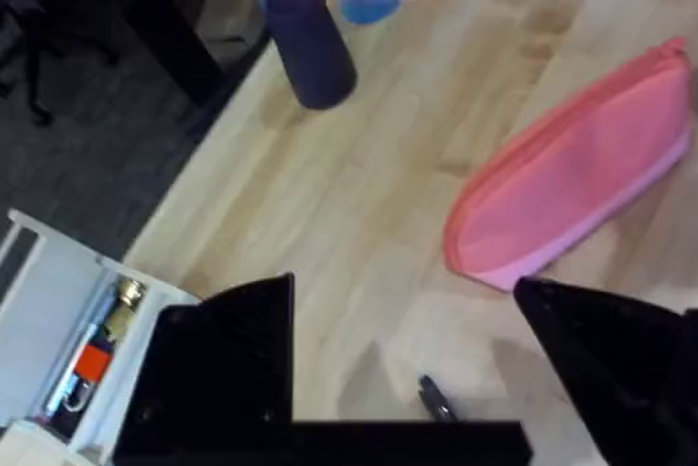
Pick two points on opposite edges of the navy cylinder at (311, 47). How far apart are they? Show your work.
Physical span ≈ 6.4 cm
Endpoints: (282, 60), (341, 36)
Span in the image = sqrt((341 - 282)^2 + (60 - 36)^2) = 64 px
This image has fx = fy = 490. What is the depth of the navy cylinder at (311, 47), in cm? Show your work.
Depth = focal length * physical span / span in the image = 490 * 6.4 / 64 = 49.0 cm
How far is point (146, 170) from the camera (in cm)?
180.8
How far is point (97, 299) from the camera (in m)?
0.521
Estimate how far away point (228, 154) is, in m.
0.580
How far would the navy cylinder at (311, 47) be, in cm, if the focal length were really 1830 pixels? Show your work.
Depth = focal length * physical span / span in the image = 1830 * 6.4 / 64 = 183.0 cm
